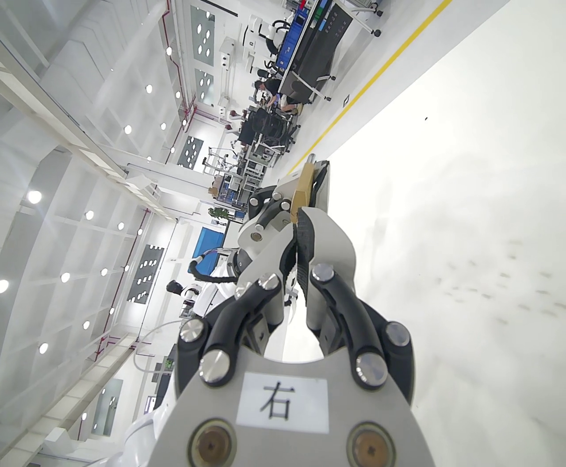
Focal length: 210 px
depth to point (323, 47) (meters) = 2.50
less depth (point (466, 139) vs point (103, 182)) = point (466, 139)
estimated 3D distance, point (200, 129) to point (254, 53) (meters) = 3.22
more remote of point (200, 129) and point (254, 53) = point (200, 129)
point (463, 21) distance from viewpoint (meters) = 1.17
point-to-point distance point (77, 341)–point (103, 182) (meters) = 3.51
lens-to-point (77, 341) distance (meters) = 4.11
true distance point (463, 21) to point (466, 139) (meters) = 1.63
